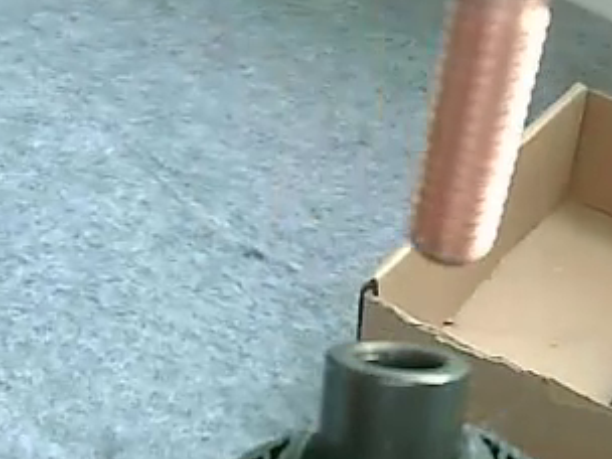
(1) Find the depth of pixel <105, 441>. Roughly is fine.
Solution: 11 in
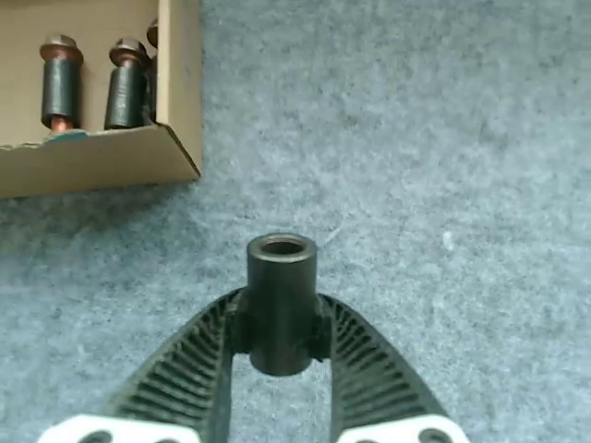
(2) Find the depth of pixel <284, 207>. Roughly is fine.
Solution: 8 in
